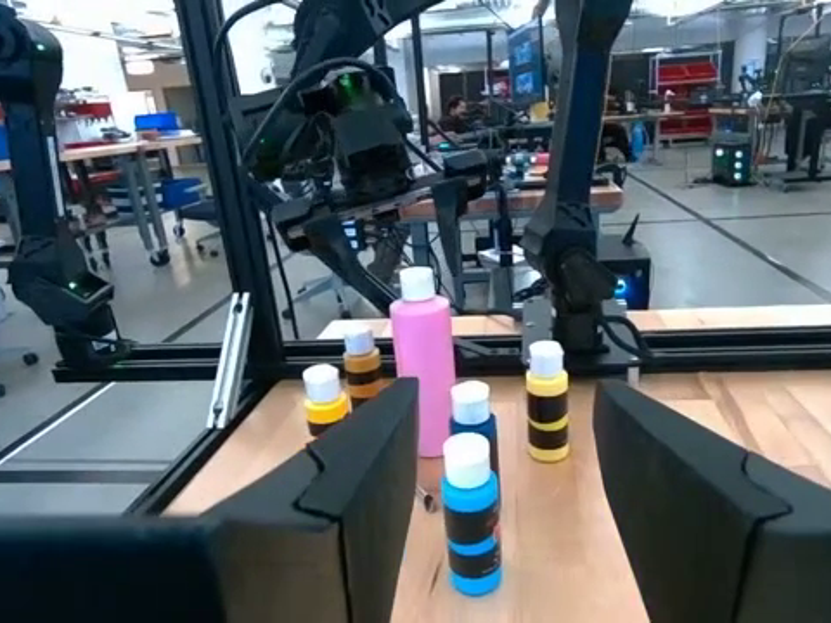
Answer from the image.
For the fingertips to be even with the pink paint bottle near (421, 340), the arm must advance 317 mm.
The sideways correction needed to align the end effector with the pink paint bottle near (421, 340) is 42 mm to the left.
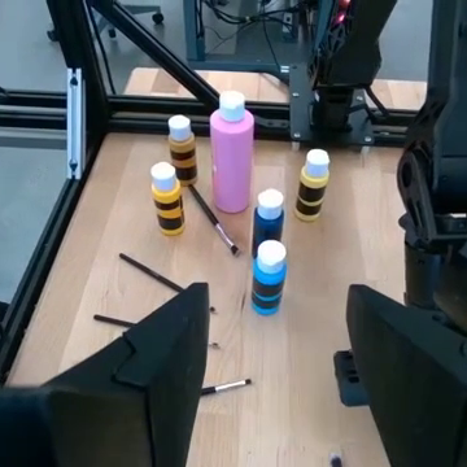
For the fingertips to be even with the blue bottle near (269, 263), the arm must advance 271 mm.
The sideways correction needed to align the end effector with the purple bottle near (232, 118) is 23 mm to the left.
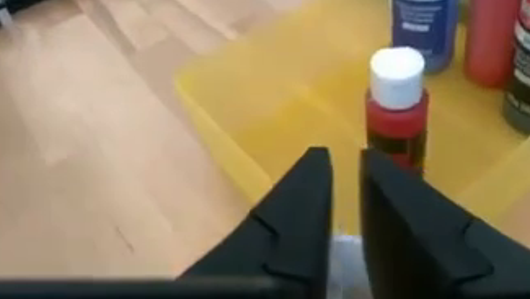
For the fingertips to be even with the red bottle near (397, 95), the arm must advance 153 mm.
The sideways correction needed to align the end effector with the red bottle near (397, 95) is 38 mm to the right.
